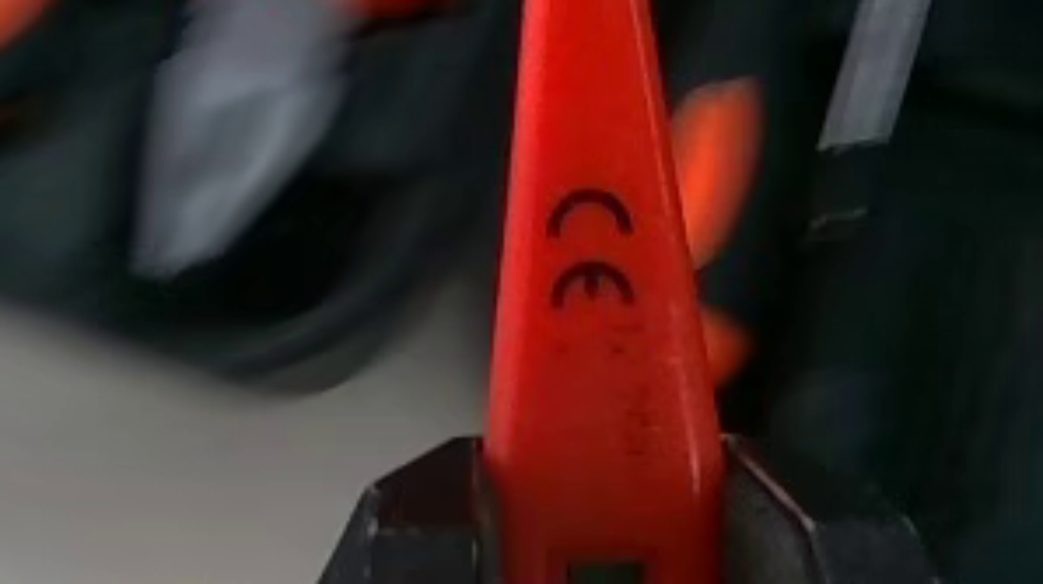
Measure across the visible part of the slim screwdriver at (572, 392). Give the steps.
Actual span ≈ 1.4 cm
Opposite edges: (492, 395), (709, 388)
Span in the image = √((709 − 492)² + (395 − 388)²) = 217 px
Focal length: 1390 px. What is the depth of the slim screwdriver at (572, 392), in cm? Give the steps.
Depth = focal length × actual span ÷ span in the image = 1390 × 1.4 ÷ 217 = 9.0 cm
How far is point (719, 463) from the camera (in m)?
0.09
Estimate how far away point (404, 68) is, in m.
0.20
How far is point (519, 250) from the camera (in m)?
0.09
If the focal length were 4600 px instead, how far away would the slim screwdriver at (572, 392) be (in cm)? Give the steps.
Depth = focal length × actual span ÷ span in the image = 4600 × 1.4 ÷ 217 = 29.7 cm
